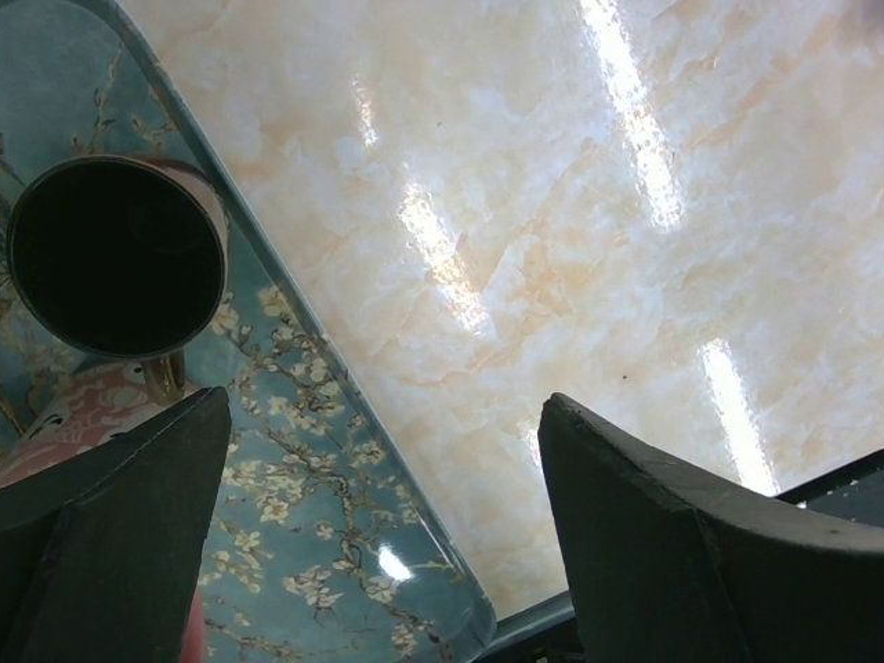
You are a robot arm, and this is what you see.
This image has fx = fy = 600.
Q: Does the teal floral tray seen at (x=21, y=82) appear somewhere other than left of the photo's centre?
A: no
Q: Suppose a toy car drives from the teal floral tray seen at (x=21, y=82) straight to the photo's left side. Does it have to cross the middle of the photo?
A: no
